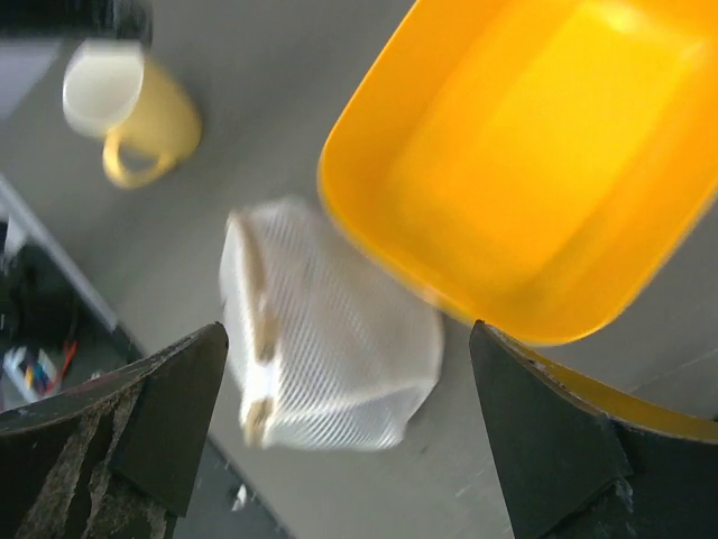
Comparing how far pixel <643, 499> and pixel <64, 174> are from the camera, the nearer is pixel <643, 499>.
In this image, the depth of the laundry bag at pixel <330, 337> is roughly 0.283 metres.
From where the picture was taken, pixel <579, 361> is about 0.344 metres away.
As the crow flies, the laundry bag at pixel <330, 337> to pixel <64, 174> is 0.404 metres.
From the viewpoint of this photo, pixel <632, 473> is 0.063 metres away.
